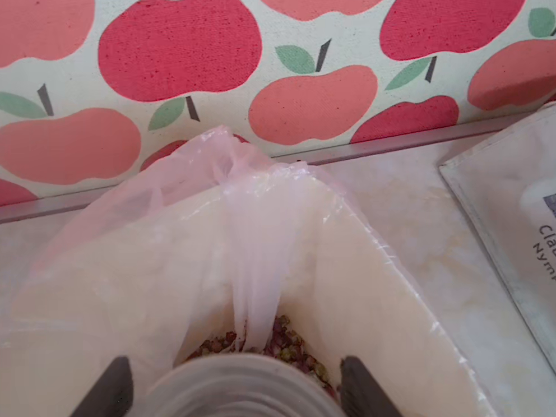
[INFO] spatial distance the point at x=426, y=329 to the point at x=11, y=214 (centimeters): 54.5
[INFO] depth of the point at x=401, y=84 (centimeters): 54.6
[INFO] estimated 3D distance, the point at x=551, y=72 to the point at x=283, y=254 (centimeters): 58.3
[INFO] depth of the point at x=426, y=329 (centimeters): 20.7
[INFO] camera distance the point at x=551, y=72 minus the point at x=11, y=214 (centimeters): 10.9
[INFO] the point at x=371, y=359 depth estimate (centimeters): 25.3
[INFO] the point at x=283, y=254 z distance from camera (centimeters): 27.7
